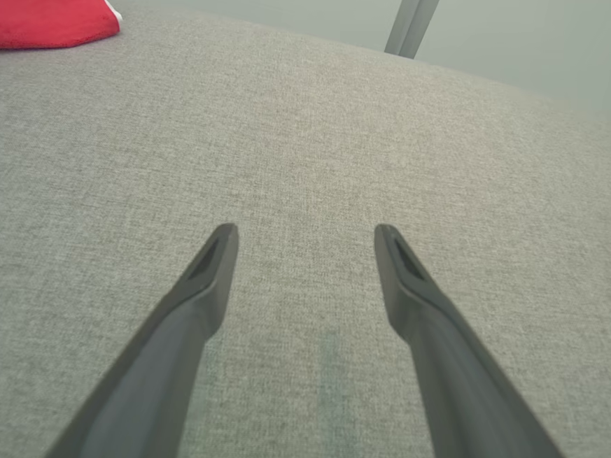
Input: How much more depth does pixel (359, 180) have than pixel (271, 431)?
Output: 8.1 cm
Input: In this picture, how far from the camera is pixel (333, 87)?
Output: 27.3 cm
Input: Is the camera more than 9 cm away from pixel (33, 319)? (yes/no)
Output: yes
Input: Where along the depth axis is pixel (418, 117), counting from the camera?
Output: 26.9 cm
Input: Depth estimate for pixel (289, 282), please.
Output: 15.4 cm
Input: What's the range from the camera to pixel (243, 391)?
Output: 12.7 cm
